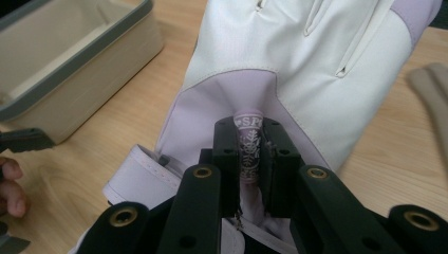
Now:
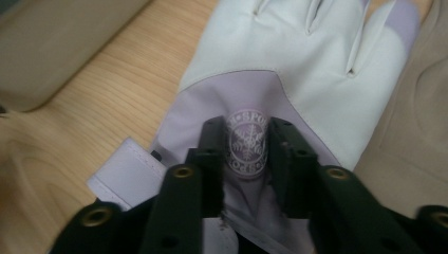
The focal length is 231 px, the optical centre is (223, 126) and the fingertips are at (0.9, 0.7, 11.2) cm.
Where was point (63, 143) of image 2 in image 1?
[79, 166]
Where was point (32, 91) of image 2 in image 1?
[60, 132]
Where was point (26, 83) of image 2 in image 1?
[57, 126]
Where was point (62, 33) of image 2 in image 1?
[83, 94]
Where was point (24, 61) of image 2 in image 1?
[59, 113]
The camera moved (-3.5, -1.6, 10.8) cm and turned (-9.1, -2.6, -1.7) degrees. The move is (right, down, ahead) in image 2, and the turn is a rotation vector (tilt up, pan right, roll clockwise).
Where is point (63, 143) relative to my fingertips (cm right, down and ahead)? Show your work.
In image 1: (79, 166)
Lens distortion: small
With the camera's turn undone = (79, 166) rotated by (9.1, 2.6, 1.7) degrees = (94, 124)
Shift in x = 94 - 63 = 31 px
Pixels from centre = 94 - 223 = -129 px
Depth = (focal length * move right - pixels from centre * move ahead) / shift = (231 * (-3.5) - (-129) * 10.8) / 31 = (-808.5 - (-1393.2)) / 31 = 584.7 / 31 = 18.9 cm
Right of the camera ≈ -13.3 cm
Down from the camera ≈ 1.4 cm
From the fingertips = (right, down, depth) - fingertips = (-13.3, 1.4, 18.9) - (0.9, 0.7, 11.2) = (-14.2, 0.7, 7.7) cm
Would the fingertips close on that exact spot? no
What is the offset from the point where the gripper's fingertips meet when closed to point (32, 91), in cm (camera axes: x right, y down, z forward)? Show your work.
In image 1: (60, 132)
Lens distortion: small
With the camera's turn undone = (60, 132) rotated by (9.1, 2.6, 1.7) degrees = (74, 91)
Shift in x = 74 - 32 = 42 px
Pixels from centre = 74 - 223 = -149 px
Depth = (focal length * move right - pixels from centre * move ahead) / shift = (231 * (-3.5) - (-149) * 10.8) / 42 = (-808.5 - (-1609.2)) / 42 = 800.7 / 42 = 19.1 cm
Right of the camera ≈ -16.0 cm
Down from the camera ≈ -2.9 cm
From the fingertips = (right, down, depth) - fingertips = (-16.0, -2.9, 19.1) - (0.9, 0.7, 11.2) = (-16.9, -3.6, 7.9) cm
Would the fingertips close on that exact spot? no
